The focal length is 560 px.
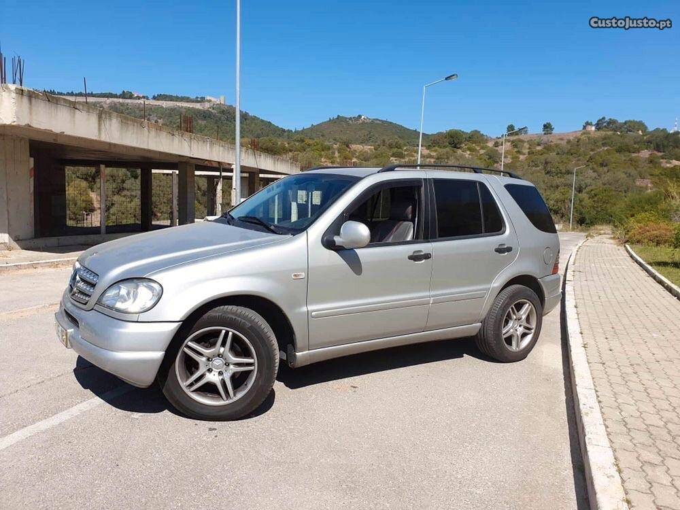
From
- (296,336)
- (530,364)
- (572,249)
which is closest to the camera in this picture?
(296,336)

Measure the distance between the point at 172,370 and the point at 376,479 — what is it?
1.56 m

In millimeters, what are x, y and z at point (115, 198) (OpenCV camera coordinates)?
(-11202, -2839, 27875)

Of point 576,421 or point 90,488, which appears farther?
point 576,421

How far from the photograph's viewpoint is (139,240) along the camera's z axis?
14.9 ft

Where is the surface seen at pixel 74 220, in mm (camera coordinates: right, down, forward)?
(-13417, -1735, 28172)

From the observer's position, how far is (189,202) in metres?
23.6

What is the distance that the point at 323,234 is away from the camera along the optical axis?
435cm

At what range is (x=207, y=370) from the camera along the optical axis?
13.0 ft

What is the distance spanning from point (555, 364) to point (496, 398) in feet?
5.07

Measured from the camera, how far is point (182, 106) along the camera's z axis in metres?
70.4

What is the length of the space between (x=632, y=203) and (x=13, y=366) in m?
39.3

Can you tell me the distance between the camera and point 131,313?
12.0 ft

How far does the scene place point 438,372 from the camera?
5461mm

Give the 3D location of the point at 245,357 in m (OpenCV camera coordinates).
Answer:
(-0.68, 0.74, 4.04)

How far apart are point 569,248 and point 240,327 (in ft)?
79.3

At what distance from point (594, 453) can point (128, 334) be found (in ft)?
10.2

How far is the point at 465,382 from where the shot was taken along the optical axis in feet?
17.1

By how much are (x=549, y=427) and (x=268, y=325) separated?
2328mm

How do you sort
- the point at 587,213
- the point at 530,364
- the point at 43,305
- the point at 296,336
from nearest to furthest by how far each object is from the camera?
1. the point at 296,336
2. the point at 530,364
3. the point at 43,305
4. the point at 587,213

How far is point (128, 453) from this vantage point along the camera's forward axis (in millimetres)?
3541

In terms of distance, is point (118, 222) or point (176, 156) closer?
point (176, 156)

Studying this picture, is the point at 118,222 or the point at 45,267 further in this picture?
the point at 118,222
